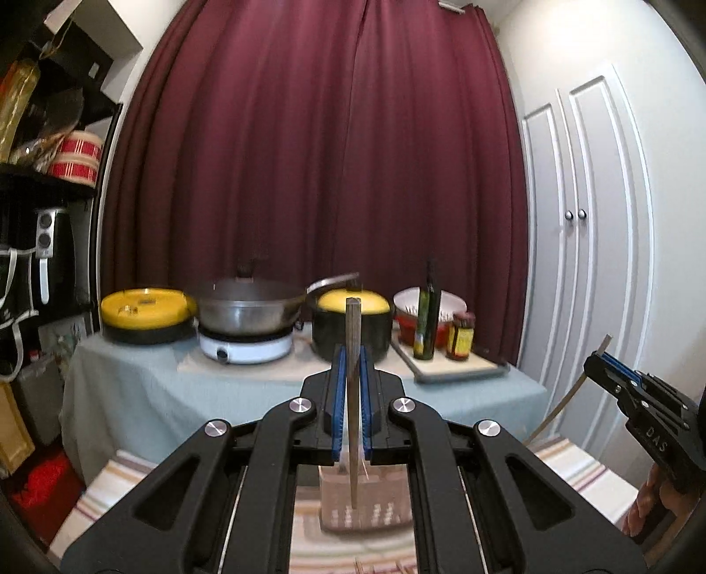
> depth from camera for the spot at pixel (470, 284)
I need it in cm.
Estimated at 108.1 centimeters.
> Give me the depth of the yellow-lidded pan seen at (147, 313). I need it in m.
Roughly 0.529 meters from the viewpoint.
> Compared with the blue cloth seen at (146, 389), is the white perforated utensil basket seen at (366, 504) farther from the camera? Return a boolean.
false
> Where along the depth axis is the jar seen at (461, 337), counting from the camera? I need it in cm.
68.0 centimeters or so.
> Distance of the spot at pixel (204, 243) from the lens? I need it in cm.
Its depth is about 91.5 centimeters.
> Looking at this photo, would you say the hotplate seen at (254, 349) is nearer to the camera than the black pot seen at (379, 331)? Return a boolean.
true
